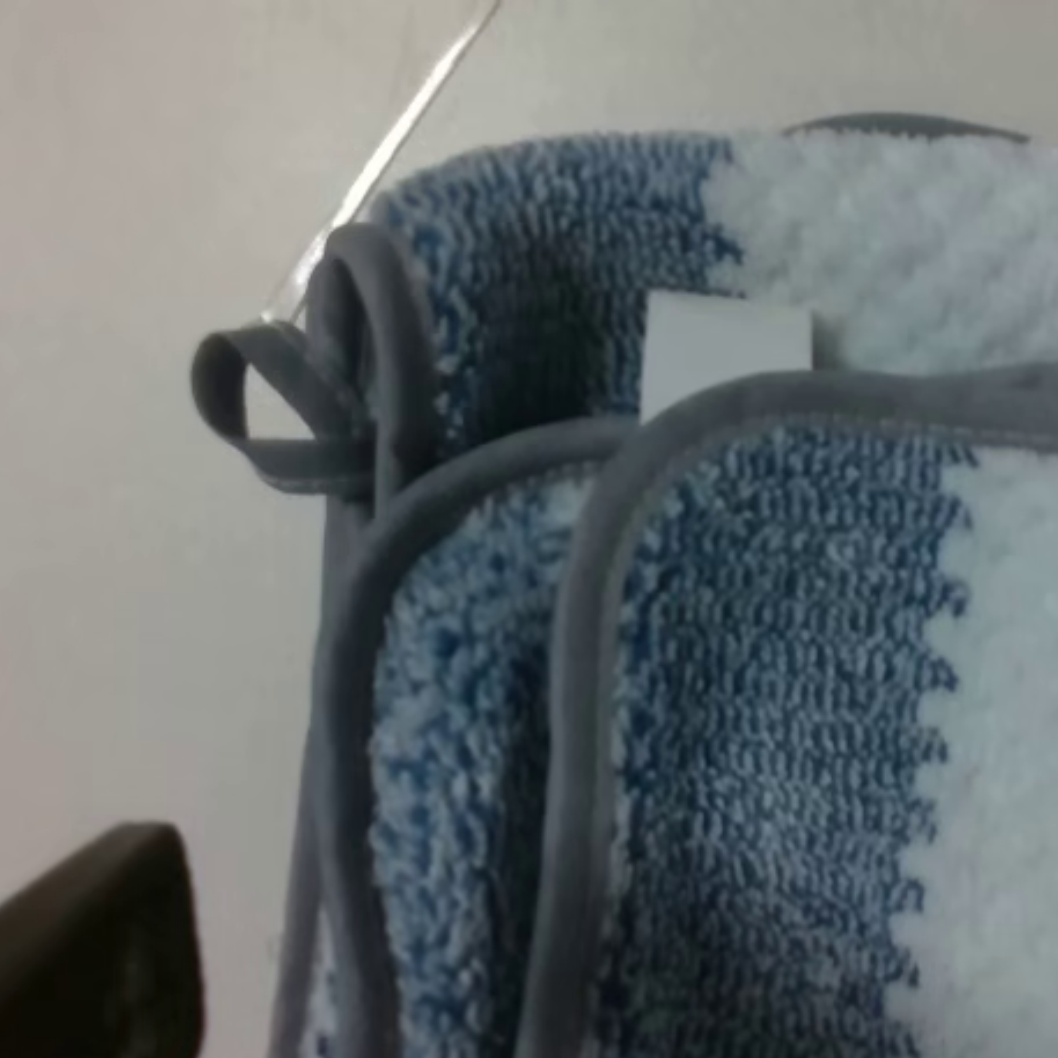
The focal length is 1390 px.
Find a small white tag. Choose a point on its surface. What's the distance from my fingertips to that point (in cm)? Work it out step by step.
Where the fingertips would meet: pixel (738, 925), depth ≈ 12.0 cm
Small white tag: pixel (702, 341), depth ≈ 17.7 cm
Forward = object depth - fingertip depth = 17.7 - 12.0 = 5.7 cm
Right of the fingertips ≈ -0.2 cm
Down from the fingertips ≈ -5.9 cm
Straight-line distance = √(forward² + right² + down²) = √(5.7² + (-0.2)² + (-5.9)²) = 8.2 cm
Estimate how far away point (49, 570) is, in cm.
24.9
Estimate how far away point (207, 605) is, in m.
0.243
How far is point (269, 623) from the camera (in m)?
0.240
